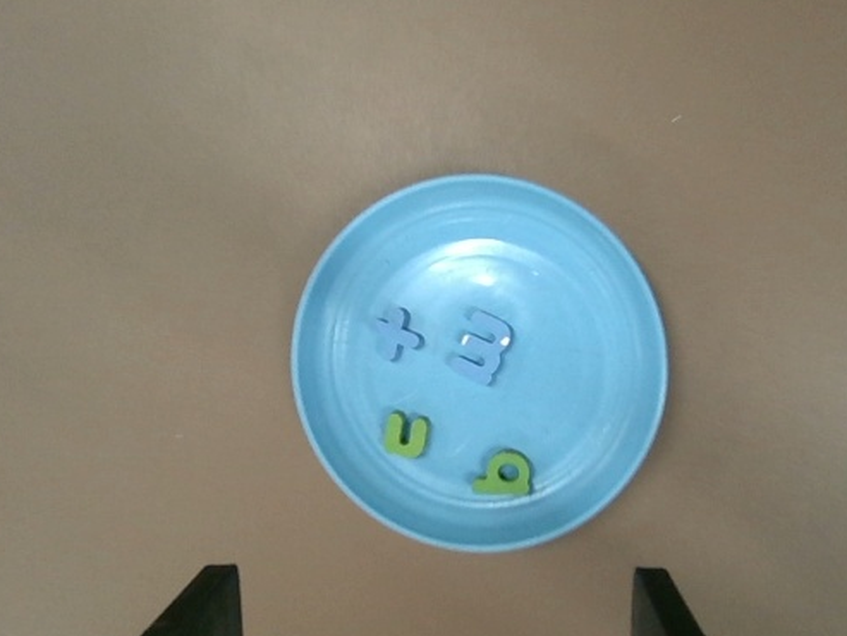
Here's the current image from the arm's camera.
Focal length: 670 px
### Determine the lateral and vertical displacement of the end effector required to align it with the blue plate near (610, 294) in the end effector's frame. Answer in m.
Right: 0.079 meters, up: 0.076 meters.

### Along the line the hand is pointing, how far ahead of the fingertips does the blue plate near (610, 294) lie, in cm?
19.1 centimeters.

